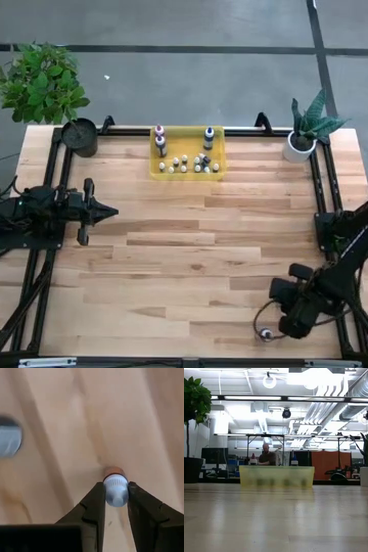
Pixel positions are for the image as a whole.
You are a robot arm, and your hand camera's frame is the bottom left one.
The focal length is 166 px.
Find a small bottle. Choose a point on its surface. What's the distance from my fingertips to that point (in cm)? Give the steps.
Where the fingertips would meet: pixel (116, 488), depth ~ 10.9 cm
Small bottle: pixel (115, 490), depth ~ 9.4 cm
Forward = object depth - fingertip depth = 9.4 - 10.9 = -1.5 cm
Right of the fingertips ~ -0.2 cm
Down from the fingertips ~ -0.1 cm
Total distance = sqrt(forward**2 + right**2 + down**2) = sqrt((-1.5)**2 + (-0.2)**2 + (-0.1)**2) = 1.5 cm
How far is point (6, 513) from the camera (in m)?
0.152
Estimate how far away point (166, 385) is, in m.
0.118
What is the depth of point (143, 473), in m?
0.129
